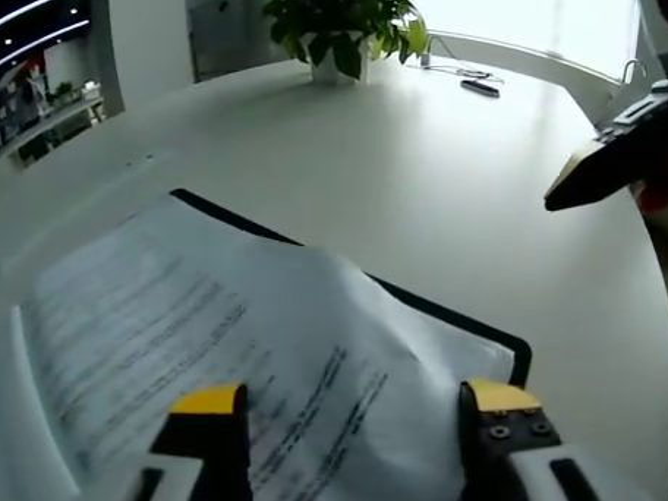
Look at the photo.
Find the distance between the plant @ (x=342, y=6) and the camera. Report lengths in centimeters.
about 46.2cm

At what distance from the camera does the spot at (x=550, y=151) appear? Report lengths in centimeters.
about 33.8cm

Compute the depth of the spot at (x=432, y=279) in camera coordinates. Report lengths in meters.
about 0.177m

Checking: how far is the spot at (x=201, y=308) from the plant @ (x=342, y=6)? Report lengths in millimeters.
about 596mm

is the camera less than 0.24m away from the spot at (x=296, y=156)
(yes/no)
no

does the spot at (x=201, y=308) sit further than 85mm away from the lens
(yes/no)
yes

